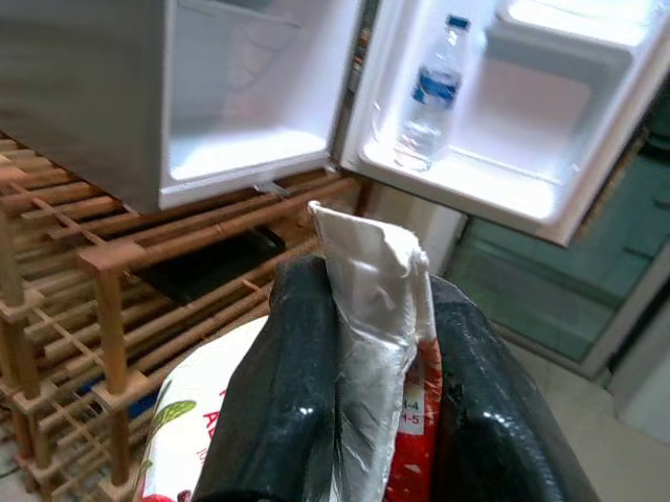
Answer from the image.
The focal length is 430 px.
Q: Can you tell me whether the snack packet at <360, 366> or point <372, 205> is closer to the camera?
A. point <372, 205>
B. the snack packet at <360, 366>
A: B
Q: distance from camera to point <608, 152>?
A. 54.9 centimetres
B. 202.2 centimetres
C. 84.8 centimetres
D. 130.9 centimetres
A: A
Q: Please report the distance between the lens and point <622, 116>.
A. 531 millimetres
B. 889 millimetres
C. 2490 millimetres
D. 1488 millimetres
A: A
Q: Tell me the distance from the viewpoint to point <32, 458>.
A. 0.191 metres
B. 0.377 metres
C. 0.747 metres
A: C
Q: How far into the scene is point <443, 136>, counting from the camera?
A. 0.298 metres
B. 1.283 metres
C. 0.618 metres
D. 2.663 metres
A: C
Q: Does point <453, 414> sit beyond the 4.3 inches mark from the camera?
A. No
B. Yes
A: A
